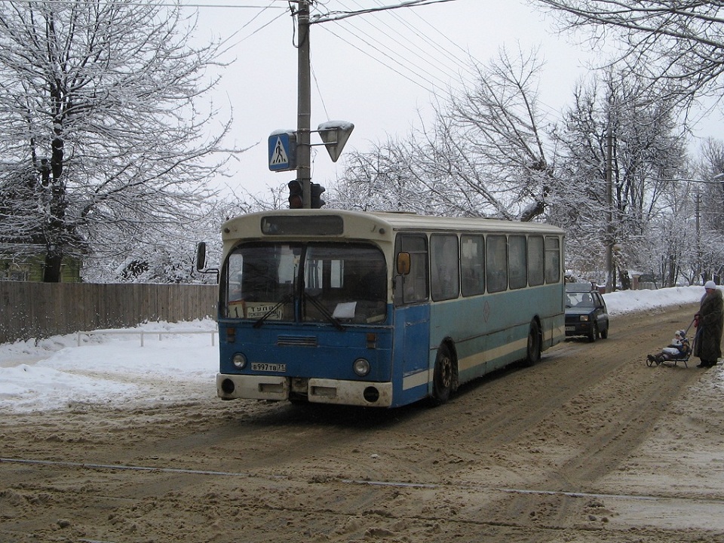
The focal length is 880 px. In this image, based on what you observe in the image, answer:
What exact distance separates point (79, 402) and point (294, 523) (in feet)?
23.5

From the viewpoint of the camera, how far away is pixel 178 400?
1309cm

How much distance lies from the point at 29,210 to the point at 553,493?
17.1m

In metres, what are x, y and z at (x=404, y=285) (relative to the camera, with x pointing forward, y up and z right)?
(11.02, -0.18, 0.54)

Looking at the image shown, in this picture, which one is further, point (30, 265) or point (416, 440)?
point (30, 265)

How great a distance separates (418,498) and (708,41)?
8.34 metres

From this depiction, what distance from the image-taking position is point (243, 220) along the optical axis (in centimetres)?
1125

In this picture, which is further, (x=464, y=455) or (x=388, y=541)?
(x=464, y=455)

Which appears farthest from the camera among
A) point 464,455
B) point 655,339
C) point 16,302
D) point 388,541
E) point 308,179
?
point 655,339

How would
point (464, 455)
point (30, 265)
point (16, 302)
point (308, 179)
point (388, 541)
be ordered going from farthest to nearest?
point (30, 265) → point (16, 302) → point (308, 179) → point (464, 455) → point (388, 541)

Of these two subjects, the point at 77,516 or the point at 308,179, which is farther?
the point at 308,179

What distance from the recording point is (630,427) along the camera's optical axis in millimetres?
10766

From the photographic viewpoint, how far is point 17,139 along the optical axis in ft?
69.3

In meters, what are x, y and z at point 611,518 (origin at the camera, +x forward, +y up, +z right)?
(6.72, -1.89, 1.91)

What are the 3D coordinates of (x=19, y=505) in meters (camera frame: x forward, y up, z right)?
(7.14, -1.91, -2.79)

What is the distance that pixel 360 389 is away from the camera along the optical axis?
413 inches

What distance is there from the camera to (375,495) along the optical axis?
24.4ft

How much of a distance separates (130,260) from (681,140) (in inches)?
766

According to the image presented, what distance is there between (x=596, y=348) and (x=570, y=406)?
391 inches

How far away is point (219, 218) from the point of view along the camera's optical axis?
29734 millimetres

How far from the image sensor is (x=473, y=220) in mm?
14625

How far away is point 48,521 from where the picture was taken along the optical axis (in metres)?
6.68

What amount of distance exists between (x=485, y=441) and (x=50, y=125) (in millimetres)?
14906
